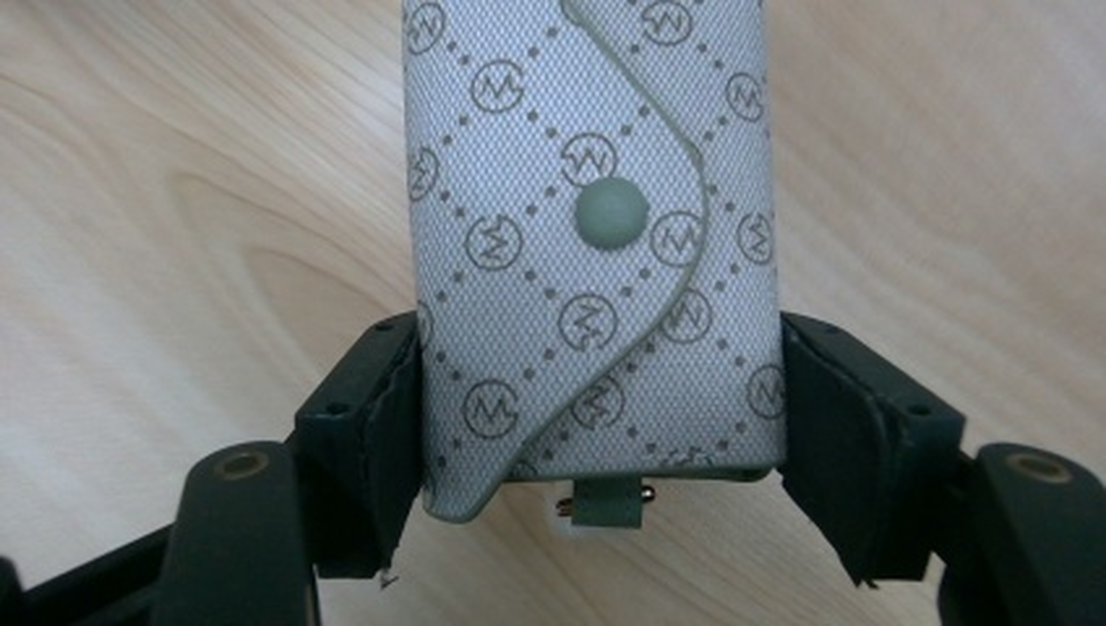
Query: How wide should I open the fingers to get around the round grey snap in cm? No need to be exact. Say it as you would aloud.
Result: one centimetre
Query: From where this photo was taken, how far away is the round grey snap in cm? No need to be exact. Say it as you would aloud.
Result: eight centimetres
